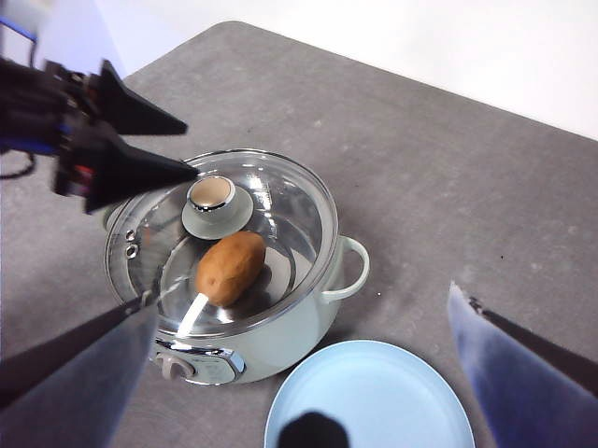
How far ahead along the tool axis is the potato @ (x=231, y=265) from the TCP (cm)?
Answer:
29.0 cm
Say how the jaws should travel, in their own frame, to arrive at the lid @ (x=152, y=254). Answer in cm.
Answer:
17.5 cm left, 13.6 cm down and 32.2 cm forward
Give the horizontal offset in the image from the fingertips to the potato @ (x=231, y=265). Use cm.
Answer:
8.0 cm left
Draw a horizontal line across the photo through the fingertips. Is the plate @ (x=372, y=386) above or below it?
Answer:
Below
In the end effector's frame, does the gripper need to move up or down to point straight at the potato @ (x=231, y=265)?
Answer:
Down
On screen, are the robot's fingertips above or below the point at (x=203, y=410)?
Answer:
Above
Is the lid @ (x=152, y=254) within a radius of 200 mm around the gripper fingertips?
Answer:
Nope
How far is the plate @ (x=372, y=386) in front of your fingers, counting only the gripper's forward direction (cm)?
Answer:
24.5 cm
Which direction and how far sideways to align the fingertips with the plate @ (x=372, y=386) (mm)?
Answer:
72 mm right
